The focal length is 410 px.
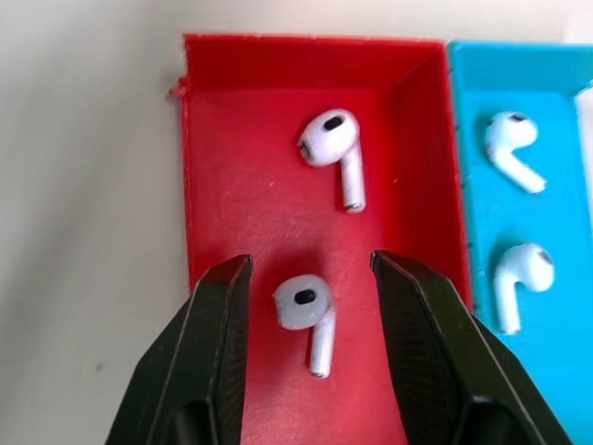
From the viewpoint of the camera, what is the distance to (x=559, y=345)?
0.16 metres

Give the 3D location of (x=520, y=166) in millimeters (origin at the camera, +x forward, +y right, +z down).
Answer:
(152, 83, -21)

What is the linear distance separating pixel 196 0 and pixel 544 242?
15.5cm

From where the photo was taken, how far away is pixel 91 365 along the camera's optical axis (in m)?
0.12

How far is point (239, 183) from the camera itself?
136mm

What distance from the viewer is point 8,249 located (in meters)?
0.12

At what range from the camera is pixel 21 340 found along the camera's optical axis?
122mm

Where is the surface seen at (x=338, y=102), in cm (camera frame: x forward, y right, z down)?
(14.3, 1.5, -4.2)

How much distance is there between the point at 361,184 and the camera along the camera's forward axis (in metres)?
0.14

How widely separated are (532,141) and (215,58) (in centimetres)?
12.5

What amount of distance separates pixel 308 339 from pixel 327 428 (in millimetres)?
29

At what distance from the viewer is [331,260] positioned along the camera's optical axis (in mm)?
140

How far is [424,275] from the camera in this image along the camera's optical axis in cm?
7.9

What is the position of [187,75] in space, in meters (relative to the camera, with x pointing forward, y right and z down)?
(0.122, -0.033, -0.044)

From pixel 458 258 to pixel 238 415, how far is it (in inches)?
3.07

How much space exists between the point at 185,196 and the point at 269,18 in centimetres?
6.9

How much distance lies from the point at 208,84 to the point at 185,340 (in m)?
0.09

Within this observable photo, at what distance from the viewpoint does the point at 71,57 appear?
0.13m
